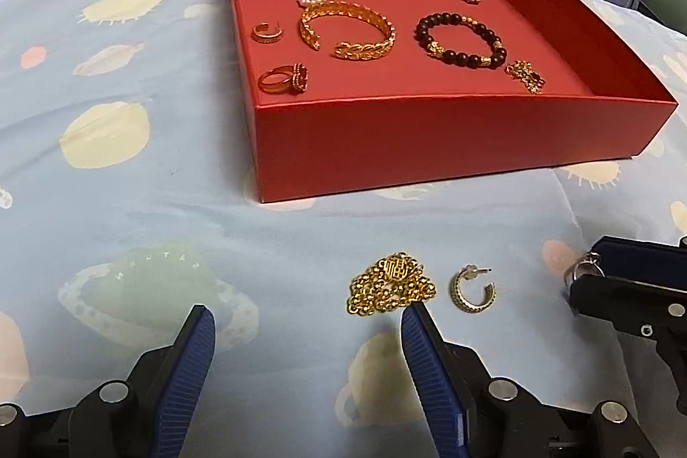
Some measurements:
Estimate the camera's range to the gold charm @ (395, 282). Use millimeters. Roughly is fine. 140 mm
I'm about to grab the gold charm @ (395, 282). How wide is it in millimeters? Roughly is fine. 18 mm
